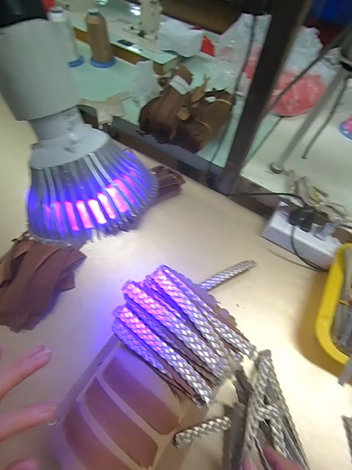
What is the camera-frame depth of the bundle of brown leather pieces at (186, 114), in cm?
51.3
